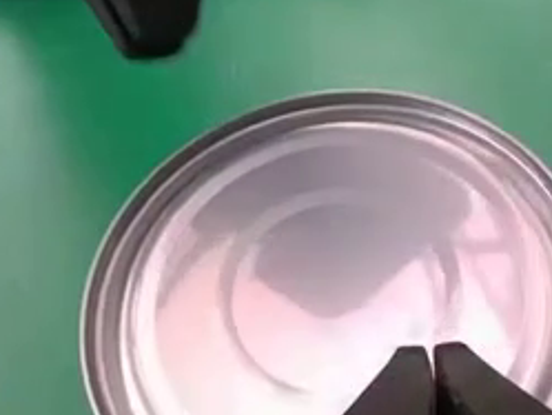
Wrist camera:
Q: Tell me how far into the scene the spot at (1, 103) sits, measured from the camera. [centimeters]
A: 22.6cm.
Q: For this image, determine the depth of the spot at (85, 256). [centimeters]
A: 16.9cm.
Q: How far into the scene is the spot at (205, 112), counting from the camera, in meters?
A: 0.195m.
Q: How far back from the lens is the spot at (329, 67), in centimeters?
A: 19.4cm.
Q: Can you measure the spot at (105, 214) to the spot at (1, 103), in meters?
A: 0.070m.
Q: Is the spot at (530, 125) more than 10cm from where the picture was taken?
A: Yes.
